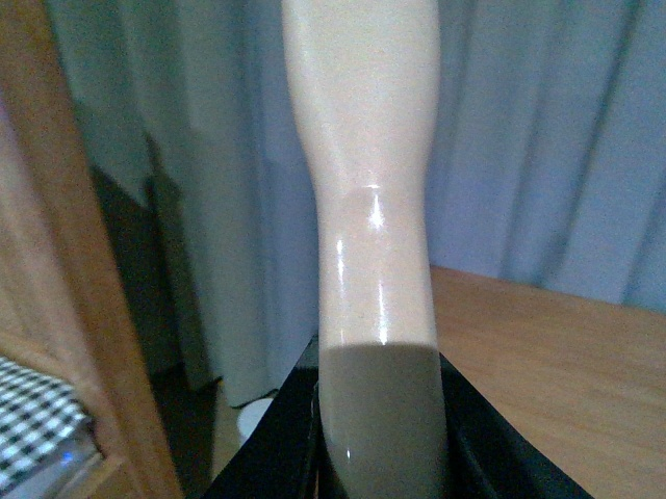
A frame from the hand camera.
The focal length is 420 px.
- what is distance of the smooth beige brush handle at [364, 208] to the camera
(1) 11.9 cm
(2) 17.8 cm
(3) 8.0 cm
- (3)
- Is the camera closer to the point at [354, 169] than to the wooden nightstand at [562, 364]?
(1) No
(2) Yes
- (2)
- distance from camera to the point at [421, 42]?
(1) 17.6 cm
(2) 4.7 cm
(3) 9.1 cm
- (3)
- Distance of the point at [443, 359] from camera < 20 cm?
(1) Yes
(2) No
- (1)
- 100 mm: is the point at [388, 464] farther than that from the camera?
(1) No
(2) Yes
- (1)
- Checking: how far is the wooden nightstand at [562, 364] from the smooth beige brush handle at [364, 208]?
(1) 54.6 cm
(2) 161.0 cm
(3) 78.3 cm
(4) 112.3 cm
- (1)
